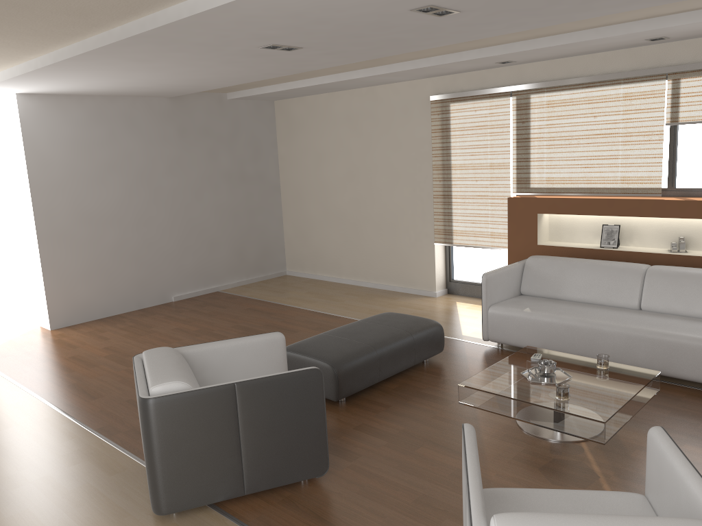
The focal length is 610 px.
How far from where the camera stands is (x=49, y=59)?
15.0 feet

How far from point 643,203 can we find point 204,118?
5251mm

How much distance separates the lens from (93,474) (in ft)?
11.5

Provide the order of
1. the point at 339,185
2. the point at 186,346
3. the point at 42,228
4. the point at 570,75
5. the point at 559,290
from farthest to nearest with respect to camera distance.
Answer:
the point at 339,185 → the point at 42,228 → the point at 570,75 → the point at 559,290 → the point at 186,346

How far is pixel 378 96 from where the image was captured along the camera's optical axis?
7.31 m

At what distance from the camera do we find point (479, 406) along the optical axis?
12.1 feet

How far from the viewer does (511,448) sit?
3.54 m

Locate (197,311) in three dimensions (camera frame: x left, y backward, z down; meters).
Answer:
(1.80, -7.13, 0.57)

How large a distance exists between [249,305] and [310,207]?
186cm

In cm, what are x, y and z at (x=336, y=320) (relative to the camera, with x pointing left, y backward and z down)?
(15, -642, 61)

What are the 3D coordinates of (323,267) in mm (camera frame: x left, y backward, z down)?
(387, -8475, 62)

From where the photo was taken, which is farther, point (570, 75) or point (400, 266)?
point (400, 266)

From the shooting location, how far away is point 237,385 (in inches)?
118

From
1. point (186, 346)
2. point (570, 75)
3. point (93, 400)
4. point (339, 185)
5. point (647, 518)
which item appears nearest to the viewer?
point (647, 518)

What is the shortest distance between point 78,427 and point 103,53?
2580 millimetres

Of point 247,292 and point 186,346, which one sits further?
point 247,292

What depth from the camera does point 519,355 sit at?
166 inches

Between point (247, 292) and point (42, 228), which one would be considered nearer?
point (42, 228)

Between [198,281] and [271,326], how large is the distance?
203 cm

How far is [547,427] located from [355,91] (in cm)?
525

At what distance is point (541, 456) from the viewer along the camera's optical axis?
11.3 feet

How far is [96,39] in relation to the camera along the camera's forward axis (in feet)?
13.2

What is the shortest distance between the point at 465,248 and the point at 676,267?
2604 millimetres
